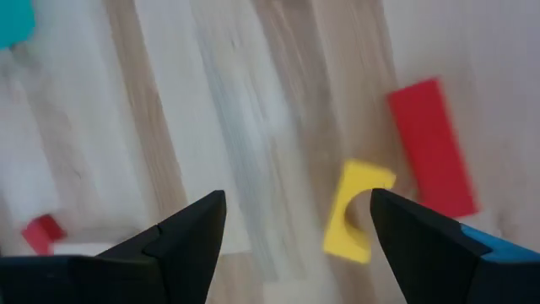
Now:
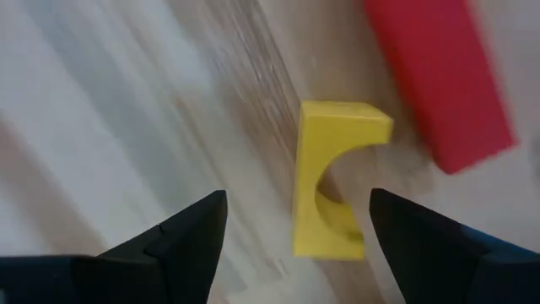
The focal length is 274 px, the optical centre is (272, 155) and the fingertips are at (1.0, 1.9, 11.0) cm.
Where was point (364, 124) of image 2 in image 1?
[379, 174]
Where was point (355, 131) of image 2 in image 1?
[374, 177]
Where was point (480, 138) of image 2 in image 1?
[452, 198]
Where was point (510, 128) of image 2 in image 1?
[473, 195]
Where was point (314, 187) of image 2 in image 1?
[343, 210]
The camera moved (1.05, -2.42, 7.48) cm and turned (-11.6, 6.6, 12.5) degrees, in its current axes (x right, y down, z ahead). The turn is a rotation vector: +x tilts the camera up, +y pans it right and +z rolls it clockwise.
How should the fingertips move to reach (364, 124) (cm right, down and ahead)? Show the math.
Match in image 1: (379, 174)
Lens distortion: small
Corrected for the turn = (379, 174) rotated by (11.6, -6.6, -12.5) degrees = (341, 99)
Disparity in y = 99 − 124 = -25 px
Pixels from centre = 99 − 155 = -56 px
Depth = (focal length × move down − pixels from centre × move ahead) ÷ disparity = (274 × (-2.42) − (-56) × 7.48) ÷ (-25) = (-663.08 − (-418.88)) ÷ (-25) = -244.2 ÷ (-25) = 9.8 cm
Right of the camera = (x − centre x) × depth ÷ focal length = (364 − 272) × 9.8 ÷ 274 = 3.3 cm
Down from the camera = (y − centre y) × depth ÷ focal length = (124 − 155) × 9.8 ÷ 274 = -1.1 cm
Offset = (right, down, depth) − fingertips = (3.3, -1.1, 9.8) − (1.0, 1.9, 11.0) = (2.3, -3.0, -1.2) cm
If I closed now, would that point be between the fingertips? no
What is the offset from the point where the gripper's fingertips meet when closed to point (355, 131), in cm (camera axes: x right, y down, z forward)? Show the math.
Match in image 1: (374, 177)
Lens distortion: small
Corrected for the turn = (374, 177) rotated by (11.6, -6.6, -12.5) degrees = (337, 103)
Disparity in y = 103 − 131 = -28 px
Pixels from centre = 103 − 155 = -52 px
Depth = (focal length × move down − pixels from centre × move ahead) ÷ disparity = (274 × (-2.42) − (-52) × 7.48) ÷ (-28) = (-663.08 − (-388.96)) ÷ (-28) = -274.12 ÷ (-28) = 9.8 cm
Right of the camera = (x − centre x) × depth ÷ focal length = (355 − 272) × 9.8 ÷ 274 = 3.0 cm
Down from the camera = (y − centre y) × depth ÷ focal length = (131 − 155) × 9.8 ÷ 274 = -0.9 cm
Offset = (right, down, depth) − fingertips = (3.0, -0.9, 9.8) − (1.0, 1.9, 11.0) = (2.0, -2.8, -1.2) cm
If I closed now, would that point be between the fingertips? no
